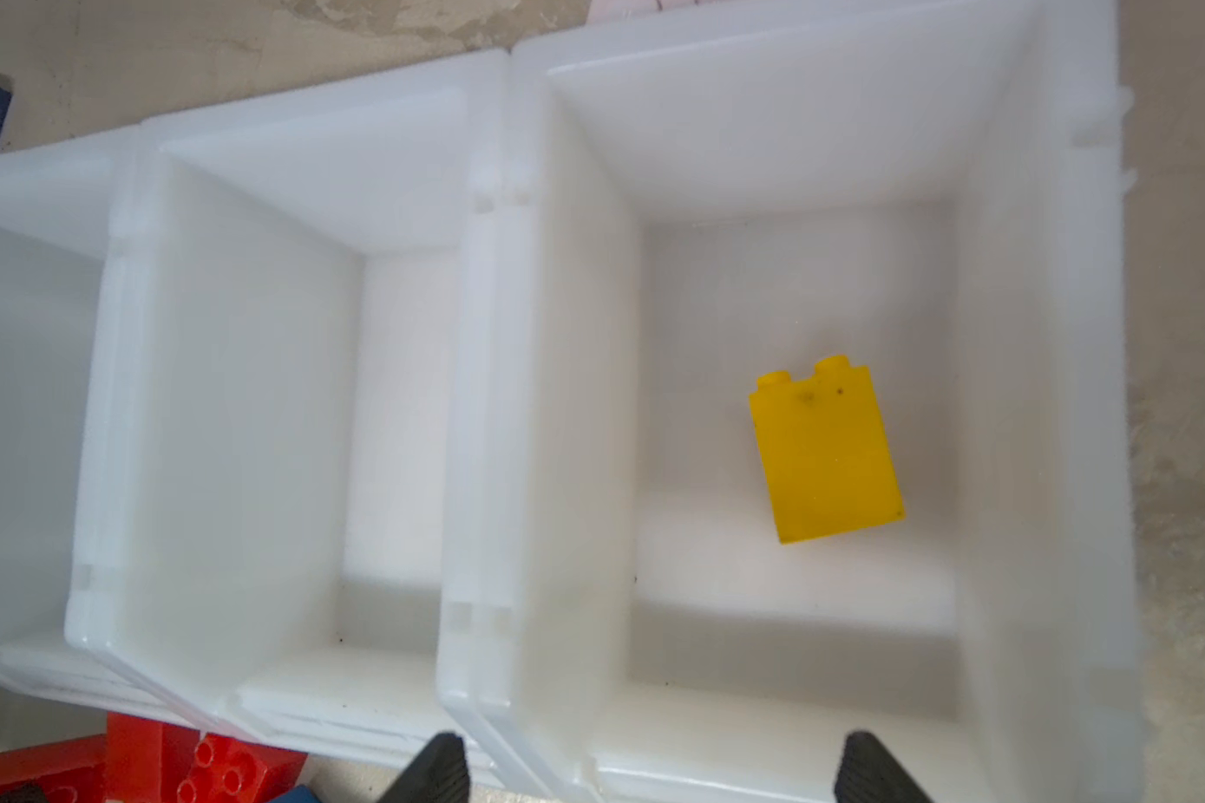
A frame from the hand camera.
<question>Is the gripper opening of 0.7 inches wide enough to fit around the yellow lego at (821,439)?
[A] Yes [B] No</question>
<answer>B</answer>
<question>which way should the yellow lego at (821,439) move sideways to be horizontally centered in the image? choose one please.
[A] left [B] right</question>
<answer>A</answer>
